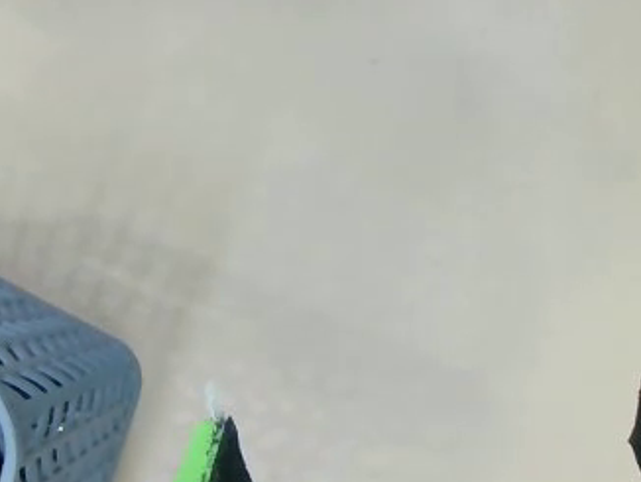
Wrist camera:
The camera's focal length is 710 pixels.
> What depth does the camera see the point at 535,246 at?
29.5 centimeters
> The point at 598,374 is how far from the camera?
29.1 centimeters
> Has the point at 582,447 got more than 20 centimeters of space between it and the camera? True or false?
True
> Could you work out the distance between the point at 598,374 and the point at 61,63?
28.9 centimeters
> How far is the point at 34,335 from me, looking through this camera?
27.1 centimeters
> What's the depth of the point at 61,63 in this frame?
32.6 centimeters
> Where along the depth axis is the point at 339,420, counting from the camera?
30.7 centimeters
